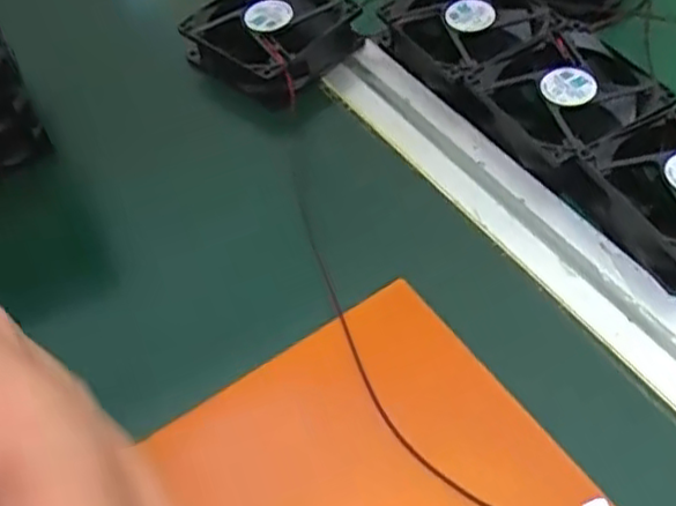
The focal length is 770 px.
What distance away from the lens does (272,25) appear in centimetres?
45.1

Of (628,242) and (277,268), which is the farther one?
(277,268)

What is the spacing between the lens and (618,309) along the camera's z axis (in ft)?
1.124

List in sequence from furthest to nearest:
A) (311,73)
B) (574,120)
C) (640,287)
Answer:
(311,73) > (574,120) > (640,287)

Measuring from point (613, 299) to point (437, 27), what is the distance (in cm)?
20.1

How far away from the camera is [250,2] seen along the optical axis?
0.465 m

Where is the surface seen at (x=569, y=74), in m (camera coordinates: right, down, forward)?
(0.121, -0.093, 0.402)

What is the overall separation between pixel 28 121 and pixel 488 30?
0.260 meters

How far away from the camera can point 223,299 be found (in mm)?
658

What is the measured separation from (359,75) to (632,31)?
0.538ft

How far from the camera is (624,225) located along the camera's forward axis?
0.349m

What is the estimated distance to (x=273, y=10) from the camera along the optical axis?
455 mm

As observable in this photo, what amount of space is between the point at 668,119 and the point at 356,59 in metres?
0.182

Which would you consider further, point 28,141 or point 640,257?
point 28,141

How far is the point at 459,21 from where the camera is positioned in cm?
44.2

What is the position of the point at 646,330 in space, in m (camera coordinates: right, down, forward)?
(0.137, 0.035, 0.336)

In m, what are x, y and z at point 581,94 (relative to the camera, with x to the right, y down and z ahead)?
(0.125, -0.081, 0.394)

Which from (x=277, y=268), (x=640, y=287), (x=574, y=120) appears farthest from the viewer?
(x=277, y=268)

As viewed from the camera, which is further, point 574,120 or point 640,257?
point 574,120

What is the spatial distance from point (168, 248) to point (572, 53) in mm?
357

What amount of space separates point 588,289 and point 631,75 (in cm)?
12.8

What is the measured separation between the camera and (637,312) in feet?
1.117

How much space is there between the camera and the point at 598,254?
36.0cm
